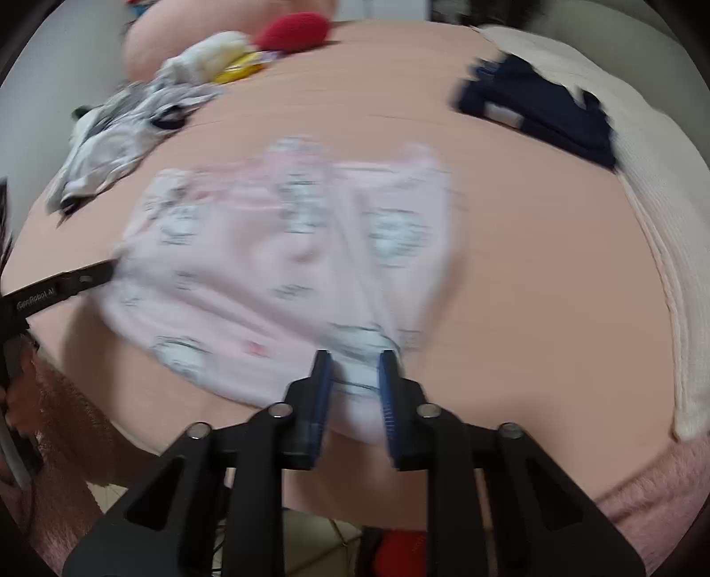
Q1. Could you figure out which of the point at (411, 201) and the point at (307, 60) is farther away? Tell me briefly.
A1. The point at (307, 60) is further away.

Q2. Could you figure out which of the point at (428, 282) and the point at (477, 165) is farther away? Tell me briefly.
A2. The point at (477, 165) is further away.

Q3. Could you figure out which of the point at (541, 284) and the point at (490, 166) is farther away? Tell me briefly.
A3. The point at (490, 166) is further away.

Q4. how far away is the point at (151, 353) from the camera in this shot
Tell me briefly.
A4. Its depth is about 14.1 centimeters.

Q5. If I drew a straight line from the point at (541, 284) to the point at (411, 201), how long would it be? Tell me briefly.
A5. Close to 10.7 centimeters.

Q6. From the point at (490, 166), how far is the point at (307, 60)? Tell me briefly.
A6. They're about 45.2 centimeters apart.

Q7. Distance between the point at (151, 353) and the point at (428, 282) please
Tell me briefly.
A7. Around 17.8 centimeters, point to point.

